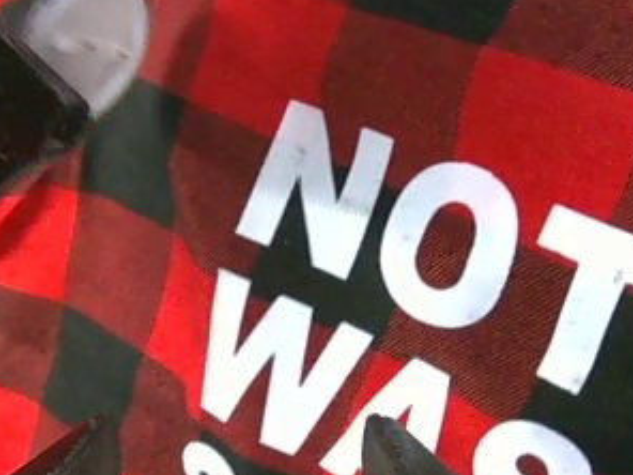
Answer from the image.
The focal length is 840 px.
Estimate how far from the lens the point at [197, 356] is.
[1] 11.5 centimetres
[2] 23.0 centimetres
2
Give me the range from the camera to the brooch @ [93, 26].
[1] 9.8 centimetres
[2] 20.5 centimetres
2
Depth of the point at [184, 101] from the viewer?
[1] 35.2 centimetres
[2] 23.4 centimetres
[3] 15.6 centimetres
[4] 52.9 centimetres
2
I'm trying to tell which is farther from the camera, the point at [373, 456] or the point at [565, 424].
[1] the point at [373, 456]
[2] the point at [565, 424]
2
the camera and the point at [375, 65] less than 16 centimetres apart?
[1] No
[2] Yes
1
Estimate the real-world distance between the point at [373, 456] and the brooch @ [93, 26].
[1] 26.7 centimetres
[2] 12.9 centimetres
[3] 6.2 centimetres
2
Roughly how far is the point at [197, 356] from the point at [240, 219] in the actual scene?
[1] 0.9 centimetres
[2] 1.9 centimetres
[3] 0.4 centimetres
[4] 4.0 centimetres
4
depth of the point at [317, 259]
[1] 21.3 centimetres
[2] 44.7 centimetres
1
